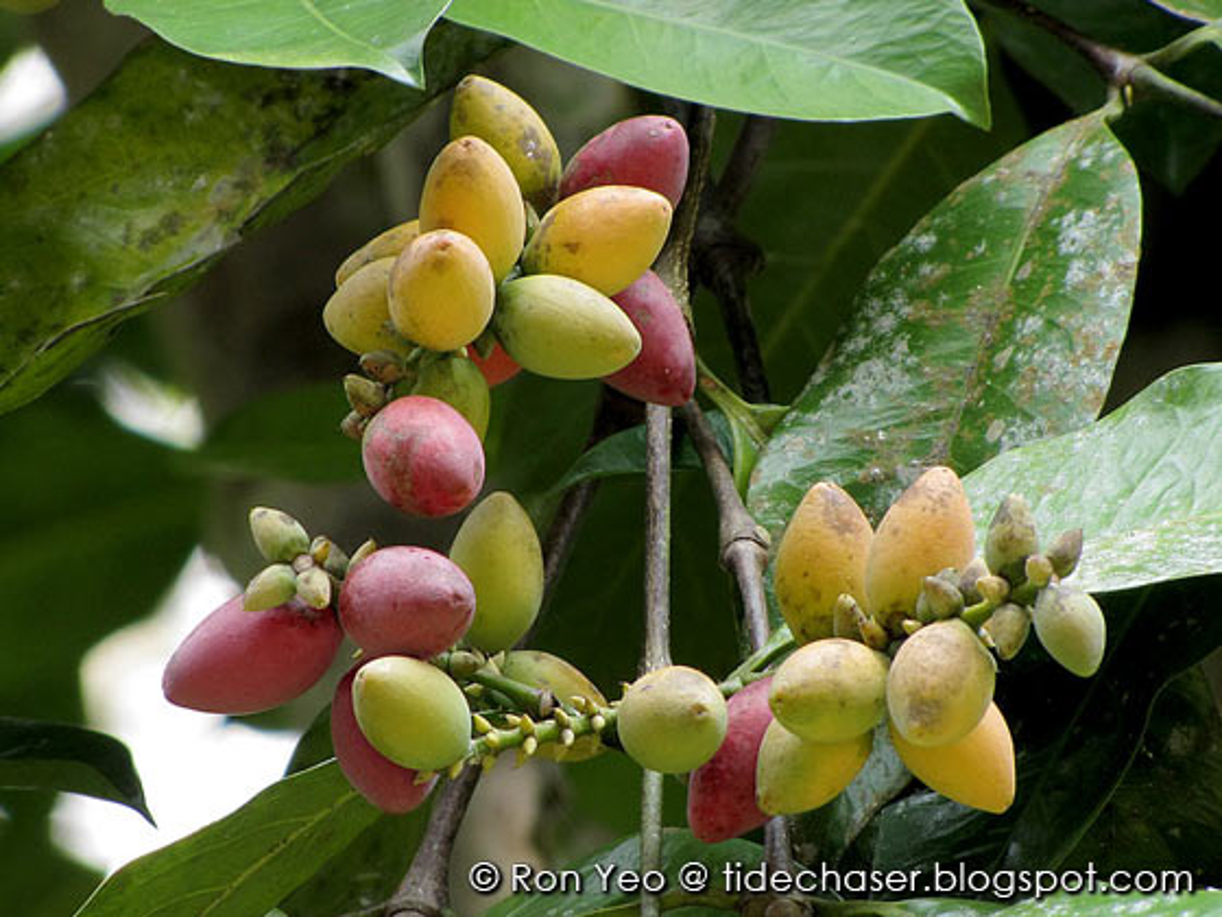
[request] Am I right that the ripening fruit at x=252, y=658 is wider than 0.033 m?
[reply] no
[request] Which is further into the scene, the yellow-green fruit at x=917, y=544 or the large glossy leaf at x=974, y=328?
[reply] the large glossy leaf
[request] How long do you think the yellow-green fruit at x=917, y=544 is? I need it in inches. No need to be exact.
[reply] ~1 in
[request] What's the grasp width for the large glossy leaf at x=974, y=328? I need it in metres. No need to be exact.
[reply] ~0.05 m
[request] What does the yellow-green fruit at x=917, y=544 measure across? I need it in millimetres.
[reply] ~14 mm
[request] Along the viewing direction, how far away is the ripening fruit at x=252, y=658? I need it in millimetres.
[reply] ~402 mm
